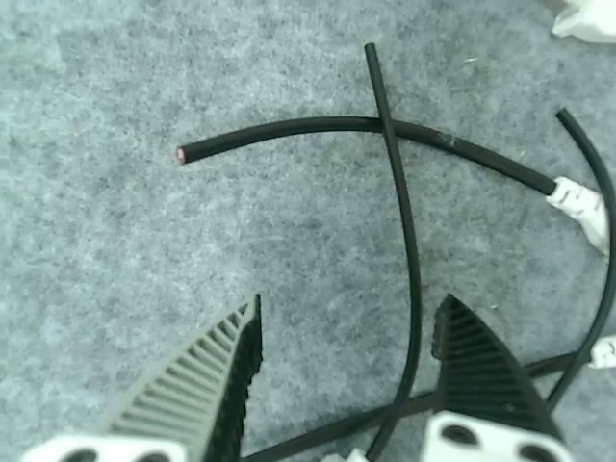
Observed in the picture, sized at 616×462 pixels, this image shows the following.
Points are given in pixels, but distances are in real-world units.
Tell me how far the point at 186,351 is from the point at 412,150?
0.09m

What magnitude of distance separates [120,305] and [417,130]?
10.8cm

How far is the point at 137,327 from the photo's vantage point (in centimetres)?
13.5

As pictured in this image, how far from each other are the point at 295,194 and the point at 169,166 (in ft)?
0.13

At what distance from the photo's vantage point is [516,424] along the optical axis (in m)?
0.08

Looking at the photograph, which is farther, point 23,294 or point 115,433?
point 23,294

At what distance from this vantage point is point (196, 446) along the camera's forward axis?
74mm

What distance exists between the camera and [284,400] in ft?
0.47

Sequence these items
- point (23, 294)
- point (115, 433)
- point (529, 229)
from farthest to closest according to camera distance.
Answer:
point (529, 229), point (23, 294), point (115, 433)

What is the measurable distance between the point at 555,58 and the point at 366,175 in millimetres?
77

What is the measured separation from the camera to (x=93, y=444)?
0.07 m

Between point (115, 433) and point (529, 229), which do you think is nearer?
point (115, 433)

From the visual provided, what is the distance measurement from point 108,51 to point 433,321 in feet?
0.44

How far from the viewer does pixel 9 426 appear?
131 millimetres

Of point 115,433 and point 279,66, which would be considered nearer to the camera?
point 115,433

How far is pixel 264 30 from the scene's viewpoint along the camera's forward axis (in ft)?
0.44

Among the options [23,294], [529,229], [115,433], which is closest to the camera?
[115,433]

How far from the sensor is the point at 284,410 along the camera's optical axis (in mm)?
142

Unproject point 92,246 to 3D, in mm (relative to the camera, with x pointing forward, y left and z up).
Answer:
(132, 64, -5)

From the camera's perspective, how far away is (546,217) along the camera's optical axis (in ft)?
0.49

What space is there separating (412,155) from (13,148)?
4.78 inches

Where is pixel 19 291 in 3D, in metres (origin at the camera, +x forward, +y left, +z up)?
(0.130, 0.085, -0.018)

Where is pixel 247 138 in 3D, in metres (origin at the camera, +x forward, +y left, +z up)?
(0.134, 0.018, 0.029)
